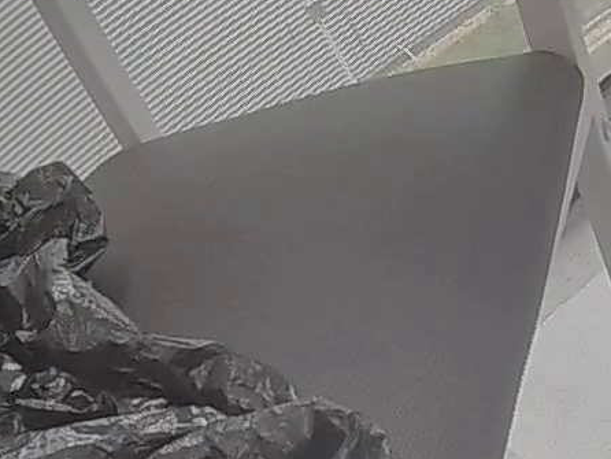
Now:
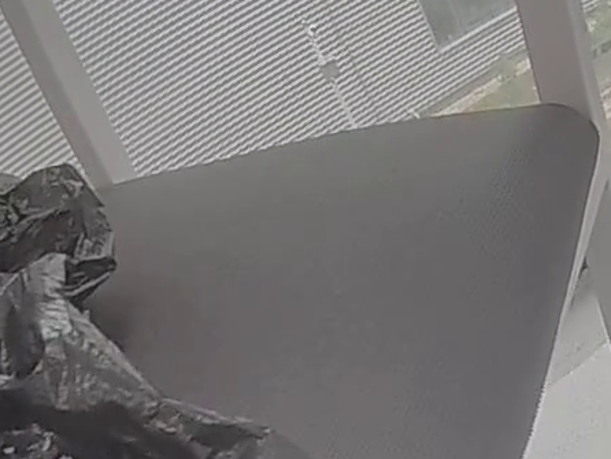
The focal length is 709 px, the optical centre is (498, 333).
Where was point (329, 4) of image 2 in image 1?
out of view
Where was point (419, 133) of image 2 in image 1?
[422, 86]
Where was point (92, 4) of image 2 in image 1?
out of view
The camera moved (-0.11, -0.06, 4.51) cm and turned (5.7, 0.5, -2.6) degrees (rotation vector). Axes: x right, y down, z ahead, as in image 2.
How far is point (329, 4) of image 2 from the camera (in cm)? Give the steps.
Same point in image 1: out of view, so can't triangulate
Estimated depth ≈ 65.2 cm
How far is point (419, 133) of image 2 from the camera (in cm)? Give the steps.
Same point in image 1: (422, 86)
Lens distortion: too large to triangulate
Estimated depth ≈ 32.0 cm
